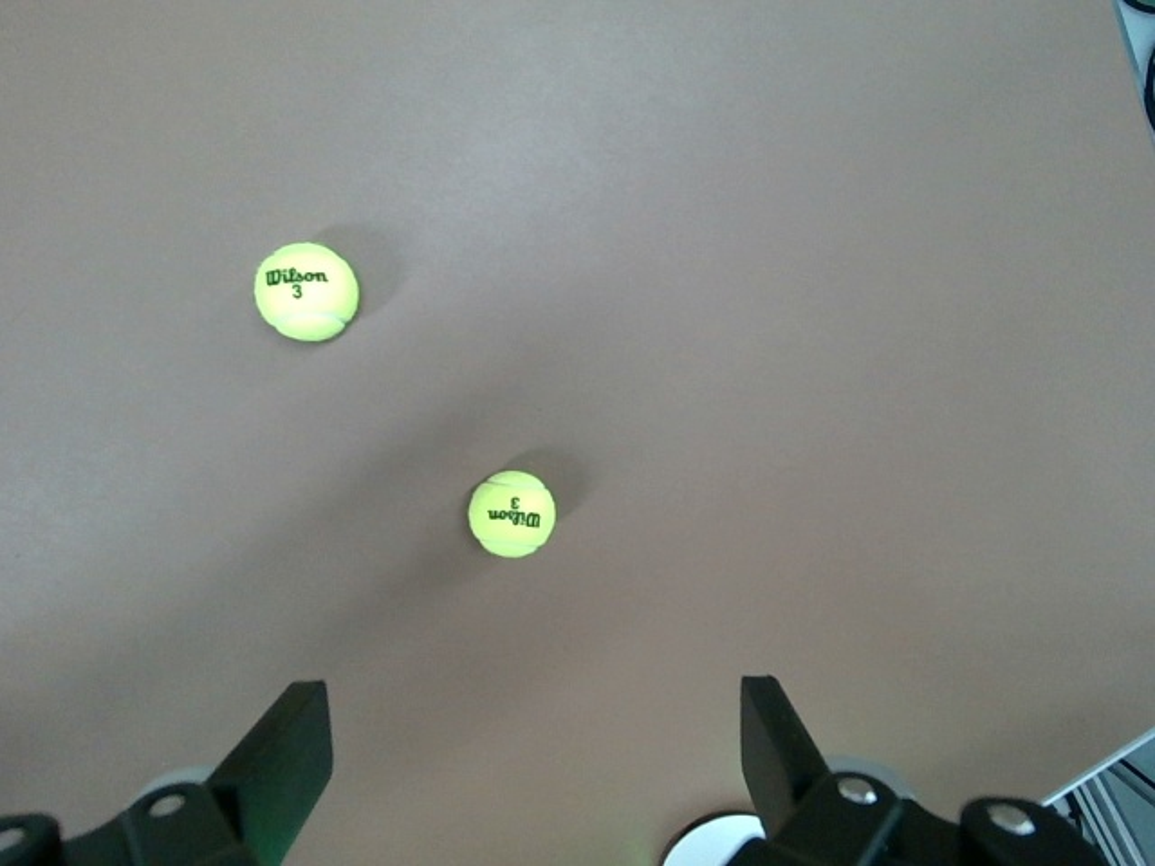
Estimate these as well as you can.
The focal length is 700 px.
The physical width of the ball at pixel x=307, y=289 comes out to 68 mm.
The ball at pixel x=307, y=289 has a depth from the camera of 471 mm.
